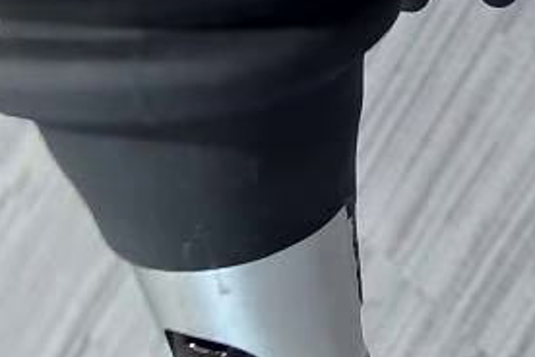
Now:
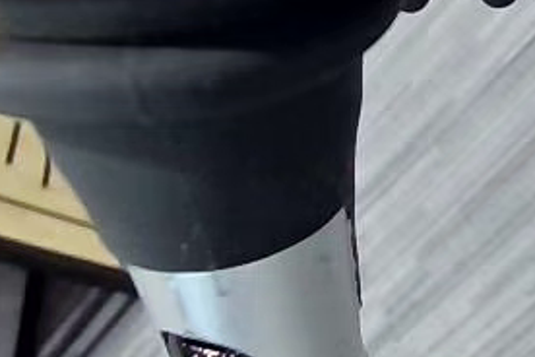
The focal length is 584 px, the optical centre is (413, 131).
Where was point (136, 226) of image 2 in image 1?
on the gripper
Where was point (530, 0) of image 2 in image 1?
hidden
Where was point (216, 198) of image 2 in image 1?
on the gripper
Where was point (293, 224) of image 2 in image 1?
on the gripper
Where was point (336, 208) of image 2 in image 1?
on the gripper
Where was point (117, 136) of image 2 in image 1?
on the gripper
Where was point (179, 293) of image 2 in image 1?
on the gripper
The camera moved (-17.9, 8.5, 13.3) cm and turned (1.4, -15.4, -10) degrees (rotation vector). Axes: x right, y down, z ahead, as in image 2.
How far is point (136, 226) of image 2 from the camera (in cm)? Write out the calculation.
Match in image 1: it moves with the camera, so can't triangulate
Estimated depth ≈ 7.0 cm
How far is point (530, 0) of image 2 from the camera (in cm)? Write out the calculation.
Match in image 1: hidden, so can't triangulate
Estimated depth ≈ 97.5 cm
